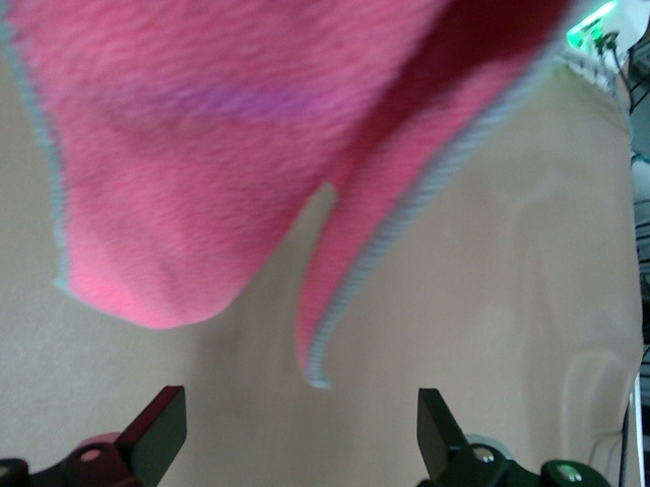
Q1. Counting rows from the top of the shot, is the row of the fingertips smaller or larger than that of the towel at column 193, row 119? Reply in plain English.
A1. The row number is larger for the fingertips.

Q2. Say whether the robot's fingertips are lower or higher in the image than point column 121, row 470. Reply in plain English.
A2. The robot's fingertips are higher in the image.

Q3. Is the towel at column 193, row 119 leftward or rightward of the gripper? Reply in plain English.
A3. To grasp the towel at column 193, row 119, the jaws have to slide left.

